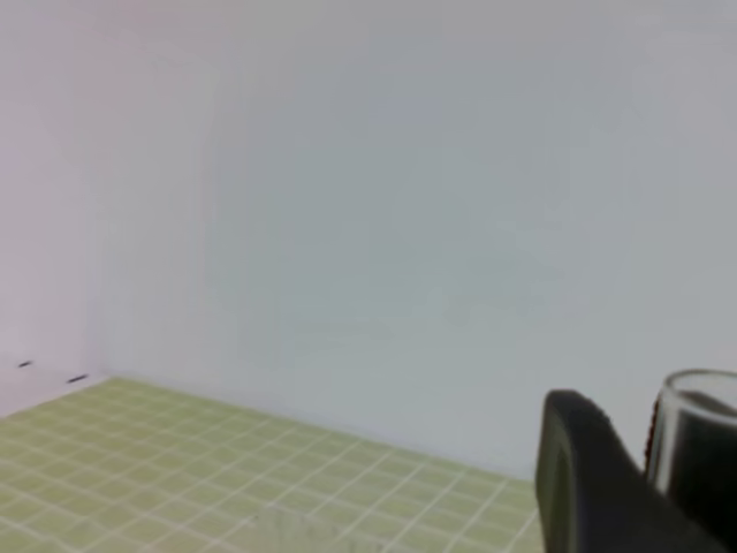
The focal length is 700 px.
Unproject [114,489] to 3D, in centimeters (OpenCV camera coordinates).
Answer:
(-25.5, 20.4, 74.6)

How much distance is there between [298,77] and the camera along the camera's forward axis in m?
0.816

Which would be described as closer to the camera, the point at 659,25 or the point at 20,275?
the point at 659,25

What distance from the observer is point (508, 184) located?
72.1 centimetres

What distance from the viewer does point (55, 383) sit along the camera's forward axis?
43.23 inches

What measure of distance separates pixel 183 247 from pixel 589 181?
549mm

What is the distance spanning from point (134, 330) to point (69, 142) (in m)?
0.292

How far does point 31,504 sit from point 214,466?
7.40 inches

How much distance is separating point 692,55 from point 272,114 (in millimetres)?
457

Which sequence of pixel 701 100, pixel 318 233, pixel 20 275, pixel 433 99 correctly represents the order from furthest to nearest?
pixel 20 275 > pixel 318 233 > pixel 433 99 > pixel 701 100

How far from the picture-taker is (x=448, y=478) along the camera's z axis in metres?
0.763

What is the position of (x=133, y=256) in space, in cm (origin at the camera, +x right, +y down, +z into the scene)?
(-32.6, -5.8, 102.7)

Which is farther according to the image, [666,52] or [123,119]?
[123,119]

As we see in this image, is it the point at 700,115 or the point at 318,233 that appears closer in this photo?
the point at 700,115

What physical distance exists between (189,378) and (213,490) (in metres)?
0.304

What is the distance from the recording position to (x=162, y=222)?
0.980m

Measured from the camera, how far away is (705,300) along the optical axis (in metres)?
0.650

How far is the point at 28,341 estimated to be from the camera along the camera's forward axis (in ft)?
3.940

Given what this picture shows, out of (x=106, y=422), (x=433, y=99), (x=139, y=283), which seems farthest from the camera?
(x=139, y=283)

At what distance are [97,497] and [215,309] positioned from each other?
31.0cm

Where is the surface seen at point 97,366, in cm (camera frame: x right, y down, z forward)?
(-41.3, 11.3, 112.3)

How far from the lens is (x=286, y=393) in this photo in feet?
3.053

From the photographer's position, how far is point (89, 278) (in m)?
1.087
